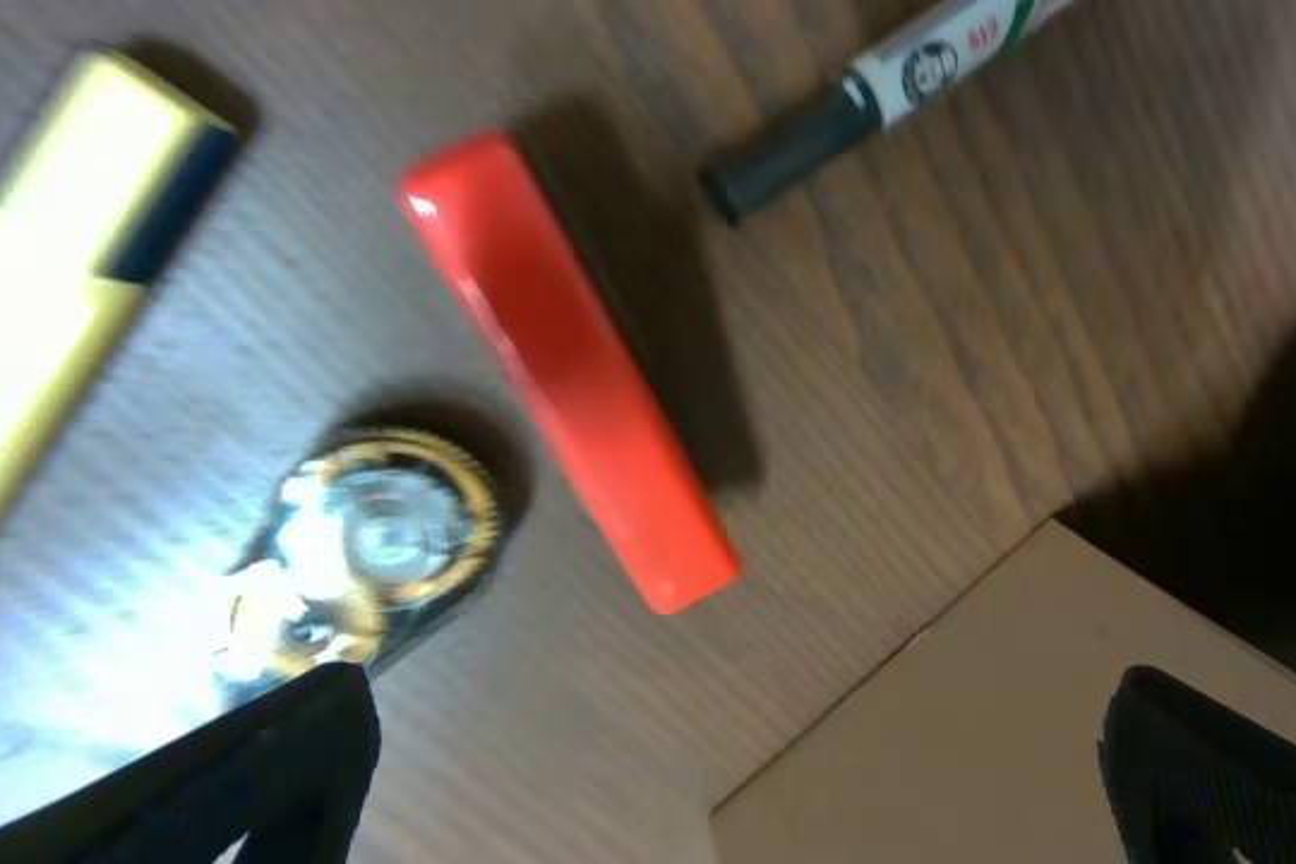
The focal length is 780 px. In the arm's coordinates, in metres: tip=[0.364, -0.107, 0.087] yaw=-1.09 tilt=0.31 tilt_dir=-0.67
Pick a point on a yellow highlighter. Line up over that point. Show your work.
Yellow highlighter: at (73, 229)
Where the gripper would land: (636, 502)
Offset right in the picture ≈ -0.092 m
Offset up in the picture ≈ 0.051 m
Picture right, in the arm's axes = (cos(yaw), sin(yaw)) = (cos(-1.09), sin(-1.09)) = (0.462, -0.887)
Picture up, in the arm's axes = (-sin(yaw), cos(yaw)) = (0.887, 0.462)
Move = offset right * picture right + offset up * picture up = -0.092 * (0.462, -0.887) + 0.051 * (0.887, 0.462) = (0.003, 0.105) m
New position = tip + move = (0.364, -0.107) + (0.003, 0.105) = (0.367, -0.002) m
Distance to move = sqrt(0.003^2 + 0.105^2) = 0.105 m
Lined up before the move (within 0.02 m)? 0.105 >= 0.02, so no
